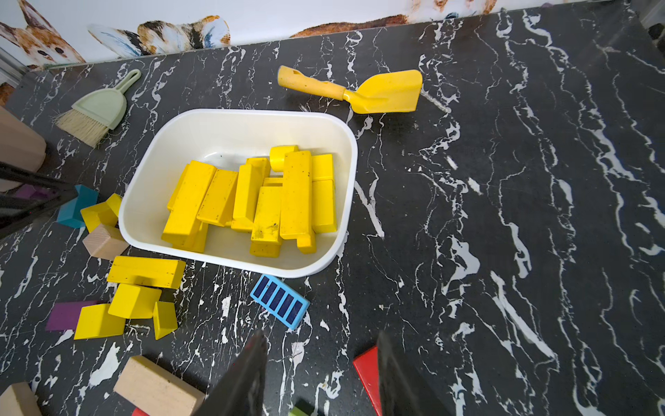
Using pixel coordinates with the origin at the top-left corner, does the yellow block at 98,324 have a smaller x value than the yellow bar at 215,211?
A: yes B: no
A
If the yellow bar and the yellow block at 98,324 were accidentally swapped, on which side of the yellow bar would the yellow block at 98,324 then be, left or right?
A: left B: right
B
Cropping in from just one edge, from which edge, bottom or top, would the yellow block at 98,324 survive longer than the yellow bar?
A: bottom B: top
B
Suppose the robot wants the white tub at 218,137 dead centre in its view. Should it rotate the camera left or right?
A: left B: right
A
